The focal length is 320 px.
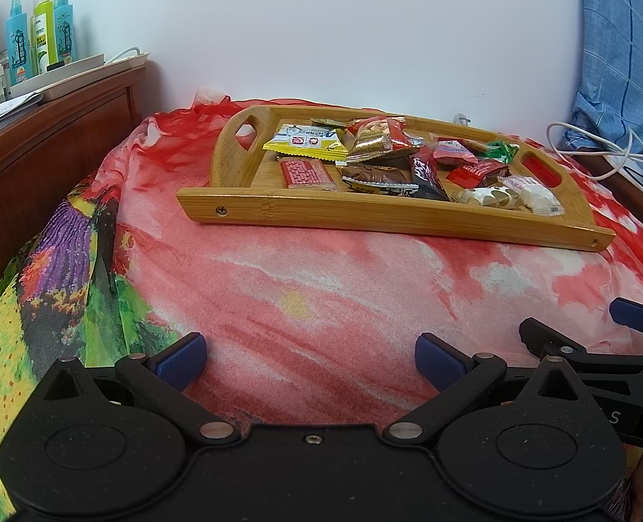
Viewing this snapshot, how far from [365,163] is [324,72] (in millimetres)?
384

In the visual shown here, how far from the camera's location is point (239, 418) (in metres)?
0.121

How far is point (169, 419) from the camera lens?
6.2 centimetres

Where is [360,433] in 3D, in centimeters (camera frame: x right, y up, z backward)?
(0.8, -3.6, -6.1)

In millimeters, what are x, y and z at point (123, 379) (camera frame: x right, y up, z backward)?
(-58, -35, -77)

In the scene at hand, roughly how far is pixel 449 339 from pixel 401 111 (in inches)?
21.93

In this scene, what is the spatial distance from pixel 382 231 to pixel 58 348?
8.68 inches

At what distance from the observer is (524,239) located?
214 millimetres

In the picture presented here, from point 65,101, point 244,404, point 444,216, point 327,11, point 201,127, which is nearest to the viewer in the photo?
point 244,404

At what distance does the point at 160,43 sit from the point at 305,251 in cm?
57.2

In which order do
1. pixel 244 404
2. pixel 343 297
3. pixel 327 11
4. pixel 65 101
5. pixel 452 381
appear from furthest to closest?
pixel 327 11 → pixel 65 101 → pixel 343 297 → pixel 244 404 → pixel 452 381

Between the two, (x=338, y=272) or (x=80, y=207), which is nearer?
(x=338, y=272)

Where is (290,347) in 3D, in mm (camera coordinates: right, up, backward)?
(-15, -41, -149)

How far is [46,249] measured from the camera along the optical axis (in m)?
0.210

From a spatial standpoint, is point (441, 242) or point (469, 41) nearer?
point (441, 242)

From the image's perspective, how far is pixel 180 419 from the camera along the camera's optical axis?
6.1 centimetres

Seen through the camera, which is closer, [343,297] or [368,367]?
[368,367]

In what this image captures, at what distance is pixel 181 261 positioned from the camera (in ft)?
0.616

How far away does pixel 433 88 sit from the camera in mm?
551

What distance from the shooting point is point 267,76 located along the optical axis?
531 mm

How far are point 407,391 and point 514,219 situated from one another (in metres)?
0.150

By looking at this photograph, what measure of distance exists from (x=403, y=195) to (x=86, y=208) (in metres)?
0.287

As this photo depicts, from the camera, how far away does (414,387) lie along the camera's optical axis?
13.5 cm
